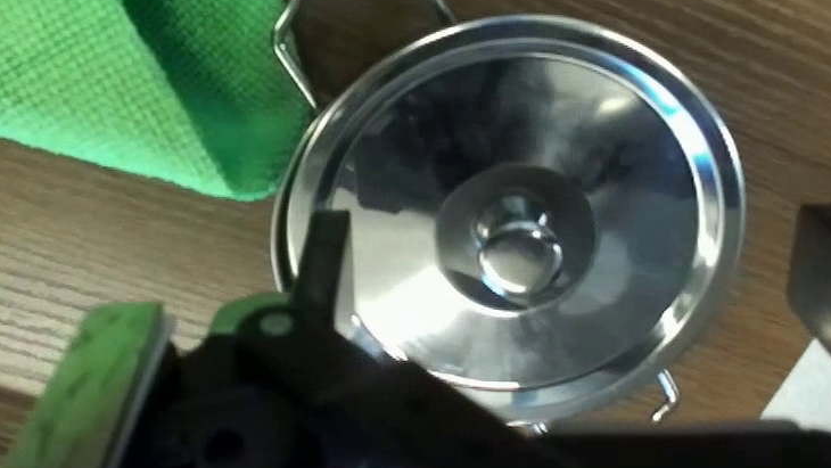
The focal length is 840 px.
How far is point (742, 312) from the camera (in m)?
0.226
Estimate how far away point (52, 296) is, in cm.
22.1
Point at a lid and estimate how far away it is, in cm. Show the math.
Location: (519, 154)
Edges: (333, 104), (714, 306)
Span in pixels = √((714 - 333)² + (306 - 104)²) = 431 px
Physical span ≈ 9.9 cm
Distance = focal length × physical span / span in pixels = 840 × 9.9 / 431 = 19.3 cm
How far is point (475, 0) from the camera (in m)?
0.193
